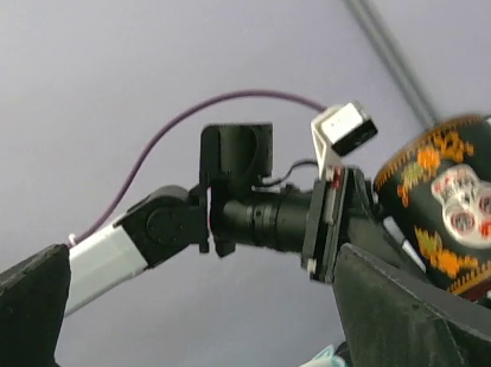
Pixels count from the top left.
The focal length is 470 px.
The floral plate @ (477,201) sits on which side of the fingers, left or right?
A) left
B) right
B
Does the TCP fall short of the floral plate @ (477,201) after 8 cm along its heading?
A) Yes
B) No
A
